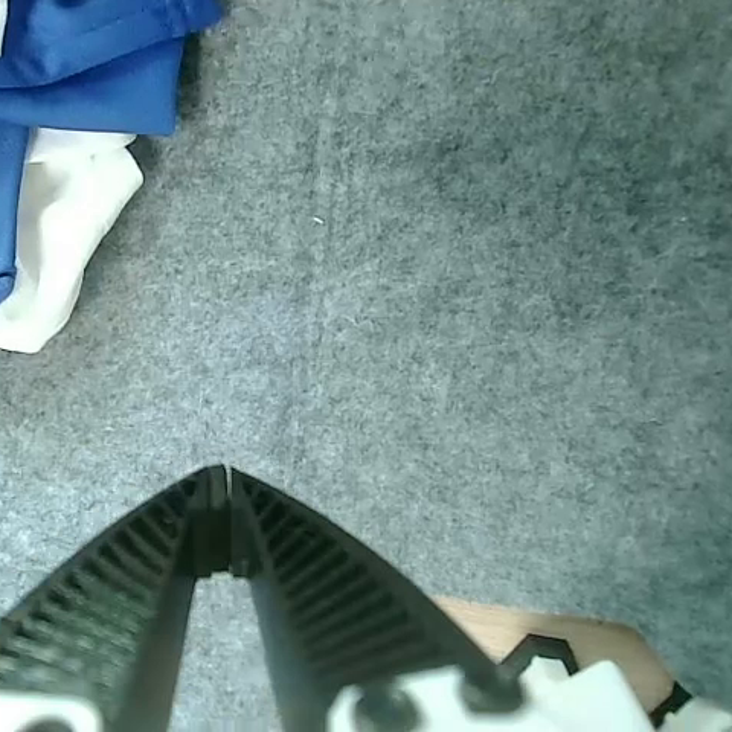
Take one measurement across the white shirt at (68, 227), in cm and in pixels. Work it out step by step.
Real size ~ 7.6 cm
Edges: (34, 352), (95, 133)
Size in pixels = sqrt((95 - 34)**2 + (352 - 133)**2) = 227 px
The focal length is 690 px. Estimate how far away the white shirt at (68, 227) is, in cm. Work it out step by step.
Distance from the camera = focal length * real size / size in pixels = 690 * 7.6 / 227 = 23.1 cm
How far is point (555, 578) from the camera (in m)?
0.24
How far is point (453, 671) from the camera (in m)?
0.08
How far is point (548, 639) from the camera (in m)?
0.25
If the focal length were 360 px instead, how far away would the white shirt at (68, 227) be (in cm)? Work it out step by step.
Distance from the camera = focal length * real size / size in pixels = 360 * 7.6 / 227 = 12.1 cm
